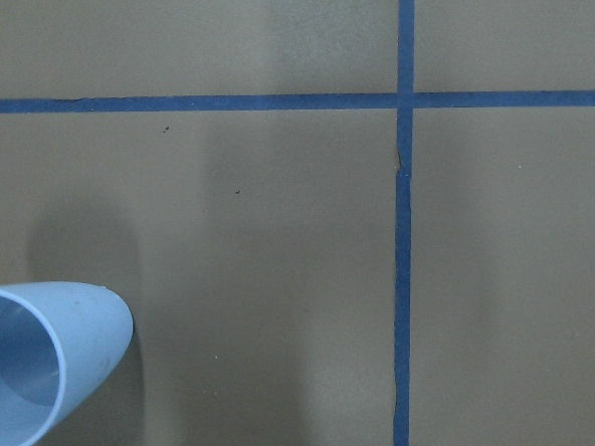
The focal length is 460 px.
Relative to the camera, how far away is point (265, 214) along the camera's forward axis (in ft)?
1.01

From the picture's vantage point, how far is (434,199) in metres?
0.30

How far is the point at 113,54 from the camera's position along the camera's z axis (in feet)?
1.03

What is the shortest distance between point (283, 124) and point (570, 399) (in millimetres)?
254

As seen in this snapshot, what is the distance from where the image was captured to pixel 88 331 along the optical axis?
242 mm

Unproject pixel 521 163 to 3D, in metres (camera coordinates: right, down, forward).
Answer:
(0.142, -0.038, 0.297)

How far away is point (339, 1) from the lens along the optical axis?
30.5cm

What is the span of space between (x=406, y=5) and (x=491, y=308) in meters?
0.20

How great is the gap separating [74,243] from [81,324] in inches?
3.80

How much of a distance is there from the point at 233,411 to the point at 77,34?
0.910ft

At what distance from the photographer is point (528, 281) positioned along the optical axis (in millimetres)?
297

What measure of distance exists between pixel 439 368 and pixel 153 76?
10.64 inches

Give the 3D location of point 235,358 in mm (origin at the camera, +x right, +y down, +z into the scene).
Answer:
(-41, 90, 310)

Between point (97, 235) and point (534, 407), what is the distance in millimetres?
307

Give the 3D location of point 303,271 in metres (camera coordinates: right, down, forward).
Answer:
(0.004, 0.032, 0.307)

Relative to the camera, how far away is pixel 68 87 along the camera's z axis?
0.32 m

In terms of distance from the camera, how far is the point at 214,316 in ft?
1.02

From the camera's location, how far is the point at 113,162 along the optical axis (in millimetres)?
315
